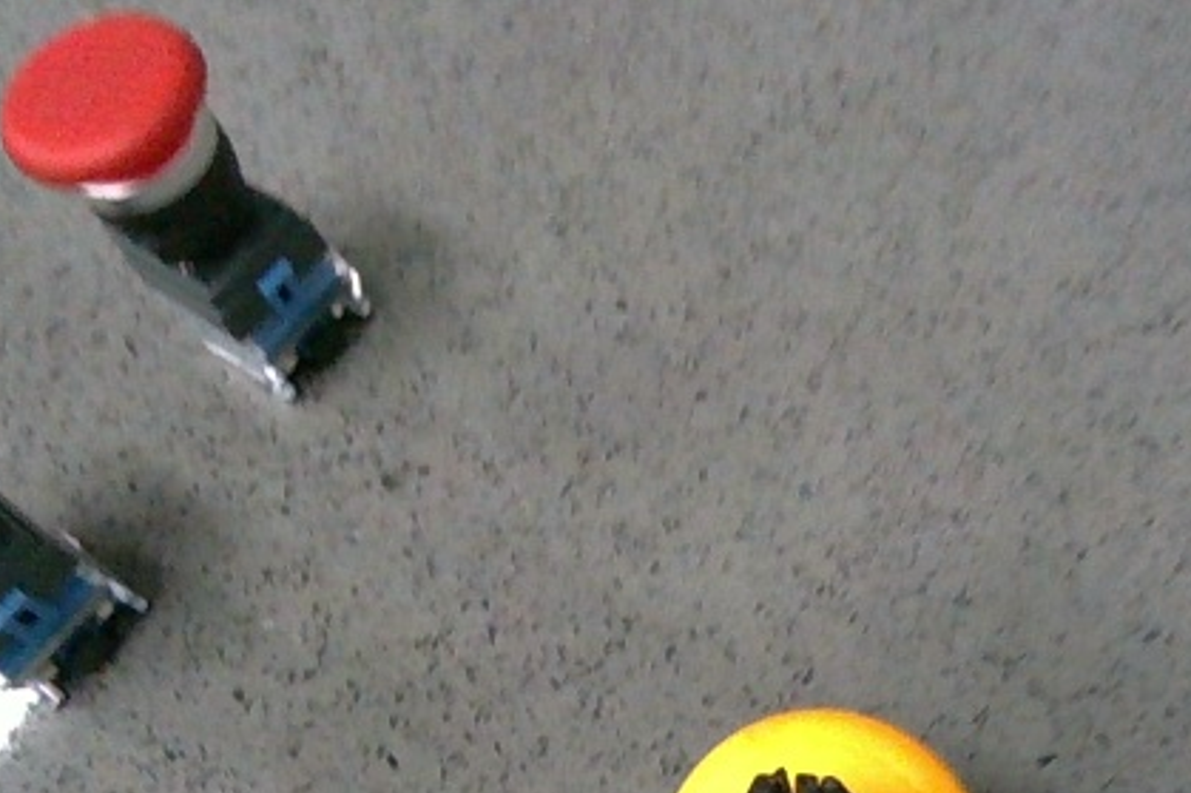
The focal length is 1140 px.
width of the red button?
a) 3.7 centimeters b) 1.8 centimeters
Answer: a
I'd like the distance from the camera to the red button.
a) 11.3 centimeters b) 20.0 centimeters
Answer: b
